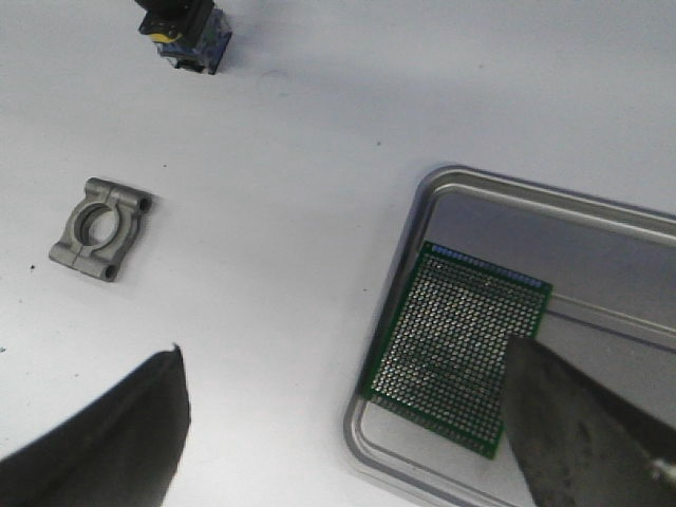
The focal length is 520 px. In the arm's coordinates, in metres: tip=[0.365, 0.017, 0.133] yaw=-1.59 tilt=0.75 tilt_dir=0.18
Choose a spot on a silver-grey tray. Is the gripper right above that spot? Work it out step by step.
Silver-grey tray: pixel (604, 252)
Where the gripper would land: (401, 414)
Gap right in the picture ≈ 0.096 m
Gap up in the picture ≈ 0.067 m
Picture right, in the arm's axes = (cos(yaw), sin(yaw)) = (cos(-1.59), sin(-1.59)) = (-0.019, -1.000)
Picture up, in the arm's axes = (-sin(yaw), cos(yaw)) = (1.000, -0.019)
Move = gap right · picture right + gap up · picture up = 0.096 · (-0.019, -1.000) + 0.067 · (1.000, -0.019) = (0.065, -0.097) m
Target = tip + move = (0.365, 0.017) + (0.065, -0.097) = (0.430, -0.080) m
Distance to move = √(0.065² + (-0.097)²) = 0.117 m
Lined up (within 0.02 m)? 0.117 ≥ 0.02, so no
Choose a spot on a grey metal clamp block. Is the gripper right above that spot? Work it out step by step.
Grey metal clamp block: pixel (76, 250)
Where the gripper would land: (401, 414)
Gap right in the picture ≈ -0.169 m
Gap up in the picture ≈ 0.089 m
Picture right, in the arm's axes = (cos(yaw), sin(yaw)) = (cos(-1.59), sin(-1.59)) = (-0.019, -1.000)
Picture up, in the arm's axes = (-sin(yaw), cos(yaw)) = (1.000, -0.019)
Move = gap right · picture right + gap up · picture up = -0.169 · (-0.019, -1.000) + 0.089 · (1.000, -0.019) = (0.092, 0.167) m
Target = tip + move = (0.365, 0.017) + (0.092, 0.167) = (0.457, 0.184) m
Distance to move = √(0.092² + 0.167²) = 0.191 m
Lined up (within 0.02 m)? 0.191 ≥ 0.02, so no
